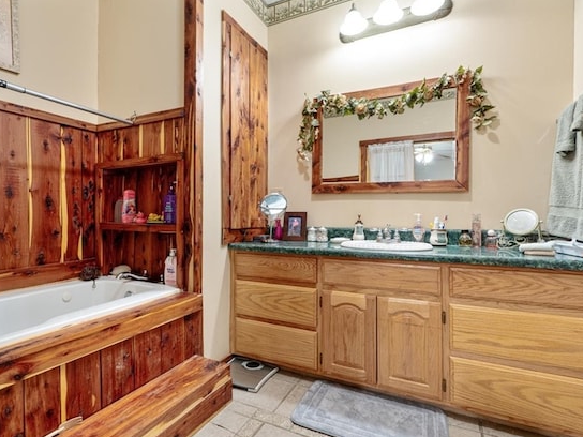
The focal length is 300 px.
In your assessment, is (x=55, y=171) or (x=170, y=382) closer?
(x=170, y=382)

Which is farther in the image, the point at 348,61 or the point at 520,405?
the point at 348,61

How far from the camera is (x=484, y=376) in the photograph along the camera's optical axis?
1.50 m

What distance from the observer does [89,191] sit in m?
2.13

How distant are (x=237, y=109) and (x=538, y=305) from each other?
208cm

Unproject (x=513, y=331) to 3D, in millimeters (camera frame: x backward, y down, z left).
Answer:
(-1449, 526, -1031)

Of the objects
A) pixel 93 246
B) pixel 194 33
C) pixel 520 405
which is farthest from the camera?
pixel 93 246

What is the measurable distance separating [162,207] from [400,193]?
1.67 meters

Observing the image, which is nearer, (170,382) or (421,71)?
(170,382)

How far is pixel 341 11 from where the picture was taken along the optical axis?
2325mm

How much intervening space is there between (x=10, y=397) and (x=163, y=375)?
0.69m

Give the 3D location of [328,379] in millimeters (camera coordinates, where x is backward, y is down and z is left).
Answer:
(-1890, 1008, -226)

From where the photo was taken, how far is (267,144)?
2565mm

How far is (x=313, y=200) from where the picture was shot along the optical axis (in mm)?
2425

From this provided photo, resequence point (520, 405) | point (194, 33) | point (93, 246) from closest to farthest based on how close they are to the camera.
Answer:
point (520, 405) < point (194, 33) < point (93, 246)

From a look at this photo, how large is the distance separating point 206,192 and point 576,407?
6.95 feet

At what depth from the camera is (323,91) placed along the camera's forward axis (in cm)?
236

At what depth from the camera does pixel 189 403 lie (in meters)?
1.45

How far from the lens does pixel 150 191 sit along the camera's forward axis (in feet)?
6.87

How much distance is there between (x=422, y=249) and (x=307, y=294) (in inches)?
28.8

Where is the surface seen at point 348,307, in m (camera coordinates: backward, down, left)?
(-1.78, 0.52, -0.33)

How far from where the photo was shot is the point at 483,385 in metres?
1.50

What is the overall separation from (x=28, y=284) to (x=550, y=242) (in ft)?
9.71
